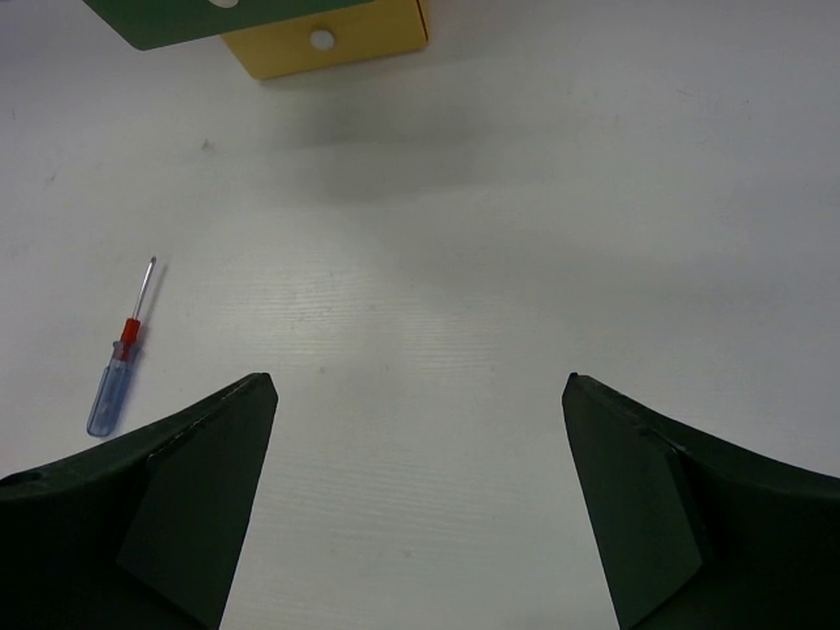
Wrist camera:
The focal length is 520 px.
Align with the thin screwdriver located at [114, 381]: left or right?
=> left
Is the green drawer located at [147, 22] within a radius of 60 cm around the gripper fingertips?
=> Yes.
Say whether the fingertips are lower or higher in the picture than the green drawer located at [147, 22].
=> Lower.
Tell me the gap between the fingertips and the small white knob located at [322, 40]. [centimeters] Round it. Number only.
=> 42
